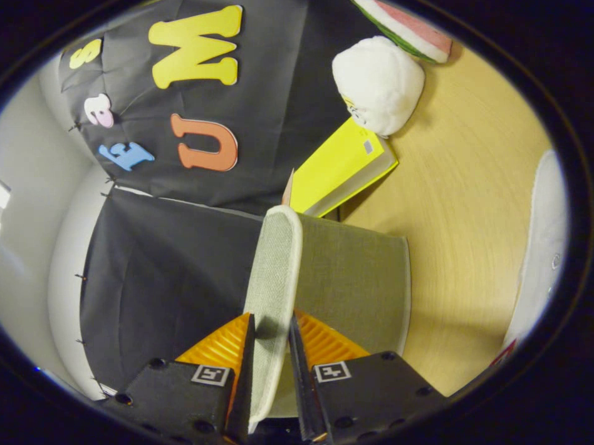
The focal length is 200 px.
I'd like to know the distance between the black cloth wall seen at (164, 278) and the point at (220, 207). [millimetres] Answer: 557 mm
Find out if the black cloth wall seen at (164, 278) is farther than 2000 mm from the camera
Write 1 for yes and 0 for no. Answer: 0
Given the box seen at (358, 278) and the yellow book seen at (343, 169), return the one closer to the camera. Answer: The box
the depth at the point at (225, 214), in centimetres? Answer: 99.1 cm
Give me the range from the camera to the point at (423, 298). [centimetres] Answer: 16.0 cm
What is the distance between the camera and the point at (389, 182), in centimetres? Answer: 29.8 cm
